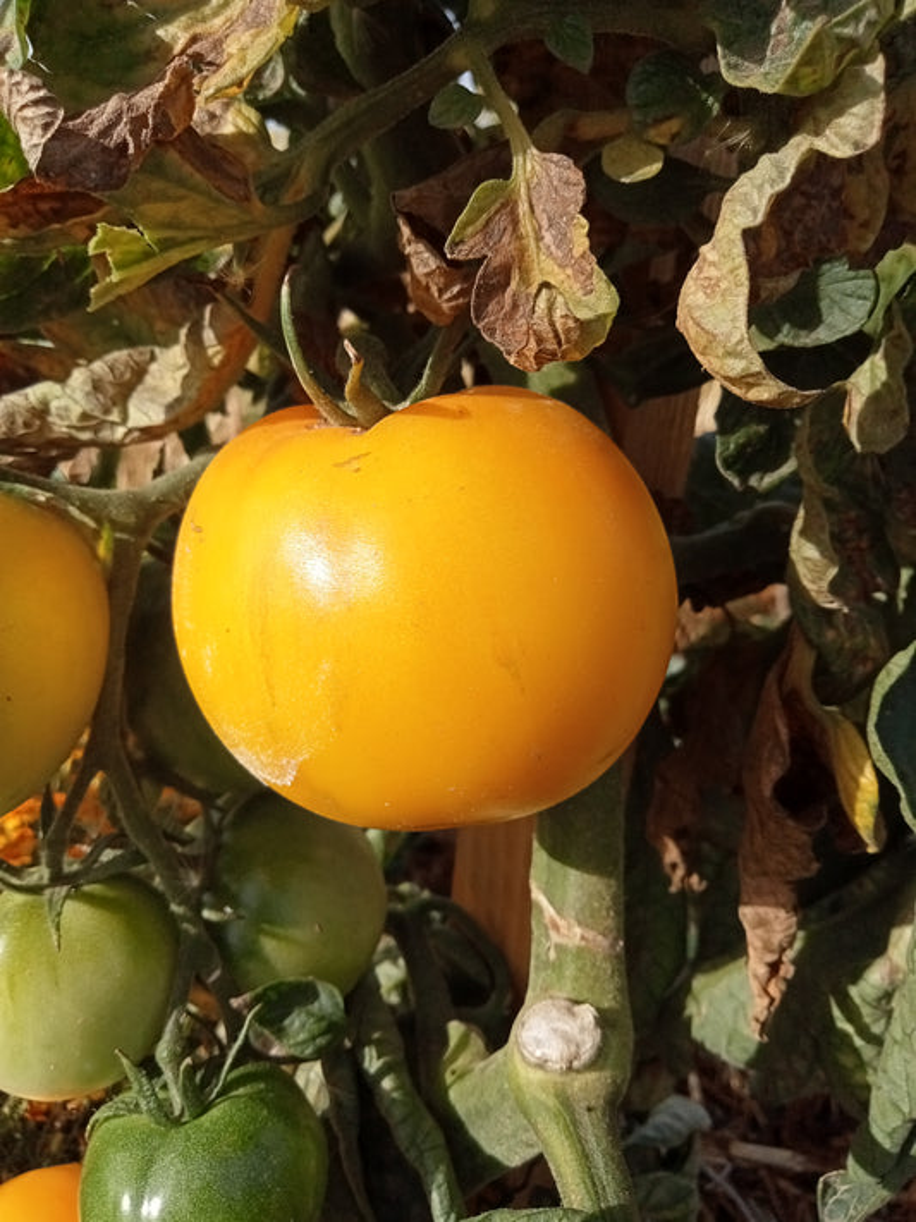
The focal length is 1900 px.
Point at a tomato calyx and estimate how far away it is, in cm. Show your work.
Position in the image: (322, 399)
Edges: (280, 289), (370, 427)
Span in pixels = √((370 - 280)² + (427 - 289)²) = 165 px
True span ≈ 2.6 cm
Depth = focal length × true span / span in pixels = 1900 × 2.6 / 165 = 29.9 cm
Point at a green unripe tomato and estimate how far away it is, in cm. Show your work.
Position in the image: (296, 896)
Edges: (251, 798), (342, 992)
Span in pixels = √((342 - 251)² + (992 - 798)²) = 214 px
True span ≈ 3.9 cm
Depth = focal length × true span / span in pixels = 1900 × 3.9 / 214 = 34.6 cm
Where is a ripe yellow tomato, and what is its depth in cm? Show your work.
Position in the image: (427, 607)
Edges: (176, 614), (674, 604)
Span in pixels = √((674 - 176)² + (614 - 604)²) = 498 px
True span ≈ 7.5 cm
Depth = focal length × true span / span in pixels = 1900 × 7.5 / 498 = 28.6 cm
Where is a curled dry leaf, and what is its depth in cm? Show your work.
Position in the image: (784, 827)
Edges: (760, 1033), (812, 648)
Span in pixels = √((812 - 760)² + (1033 - 648)²) = 388 px
True span ≈ 7.0 cm
Depth = focal length × true span / span in pixels = 1900 × 7.0 / 388 = 34.3 cm
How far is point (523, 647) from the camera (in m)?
0.28
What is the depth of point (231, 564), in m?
0.29
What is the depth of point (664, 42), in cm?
30.6
